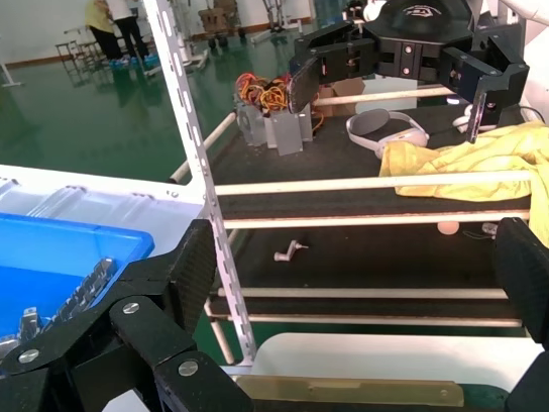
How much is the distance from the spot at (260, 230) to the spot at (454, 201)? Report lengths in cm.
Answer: 80.5 cm
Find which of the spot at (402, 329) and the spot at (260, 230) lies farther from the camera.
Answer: The spot at (260, 230)
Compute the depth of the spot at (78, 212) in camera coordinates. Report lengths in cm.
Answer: 74.5 cm
